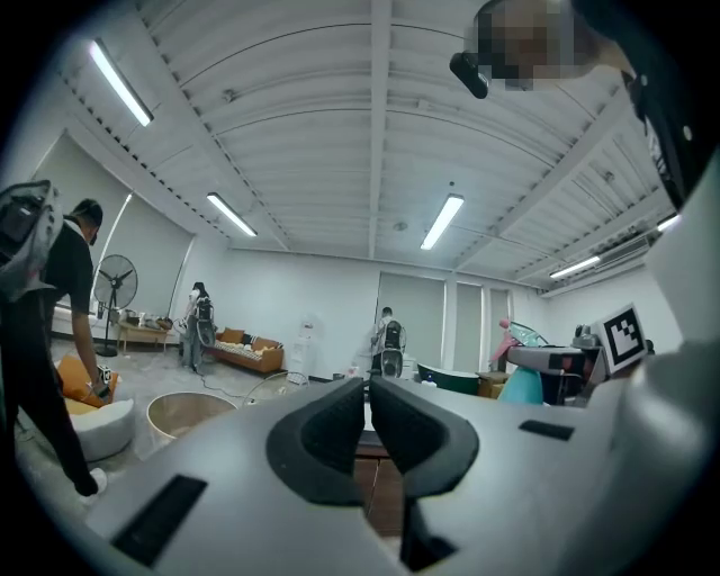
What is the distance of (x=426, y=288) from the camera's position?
11.823 ft

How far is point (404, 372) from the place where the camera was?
2.64 metres

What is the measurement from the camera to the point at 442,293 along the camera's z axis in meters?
3.58

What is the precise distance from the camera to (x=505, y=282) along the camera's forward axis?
136.55 inches

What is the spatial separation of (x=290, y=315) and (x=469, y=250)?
3.77 metres

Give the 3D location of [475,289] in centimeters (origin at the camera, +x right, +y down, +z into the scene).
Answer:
(266.0, -0.7, 356.2)

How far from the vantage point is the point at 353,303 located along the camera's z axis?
3.45 metres

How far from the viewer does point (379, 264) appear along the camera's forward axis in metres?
3.65

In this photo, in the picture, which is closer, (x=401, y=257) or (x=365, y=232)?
(x=365, y=232)

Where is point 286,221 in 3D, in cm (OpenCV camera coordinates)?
(-138.3, -126.1, 282.2)

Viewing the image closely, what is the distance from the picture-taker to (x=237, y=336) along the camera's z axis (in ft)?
10.16

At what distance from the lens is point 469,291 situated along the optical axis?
11.636 feet

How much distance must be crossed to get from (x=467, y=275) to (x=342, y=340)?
3155 mm

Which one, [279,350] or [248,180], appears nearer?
[248,180]

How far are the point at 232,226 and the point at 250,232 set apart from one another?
120.6cm

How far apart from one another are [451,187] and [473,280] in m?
2.63

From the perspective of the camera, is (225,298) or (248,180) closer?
(248,180)
